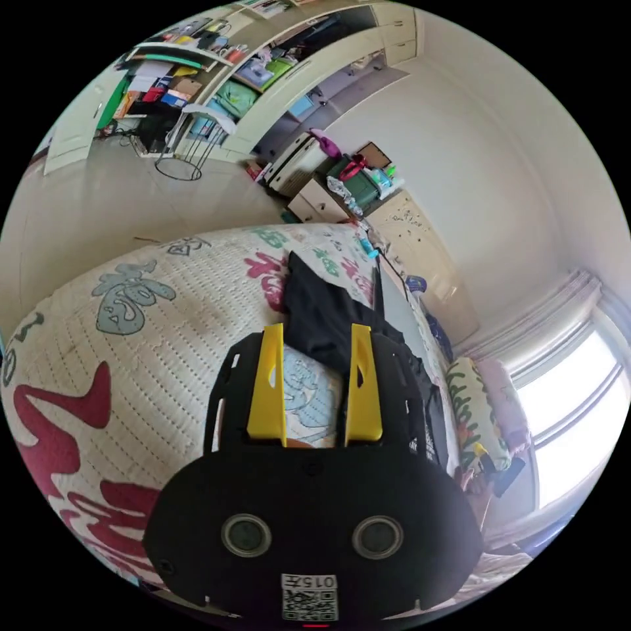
Please report the distance between the lens and point x=436, y=205.
Options: 213 centimetres | 391 centimetres
213 centimetres
Guess how far point x=325, y=336 is from the lens.
Options: 76 centimetres | 42 centimetres
42 centimetres
Tell me if point x=219, y=290 is beyond 52 centimetres from the camera.
Options: Yes | No
No
What's the depth of point x=328, y=426 in this frame?
Options: 32 centimetres | 57 centimetres
32 centimetres
What's the camera's distance to point x=261, y=210?
Options: 188 centimetres | 403 centimetres | 88 centimetres
188 centimetres
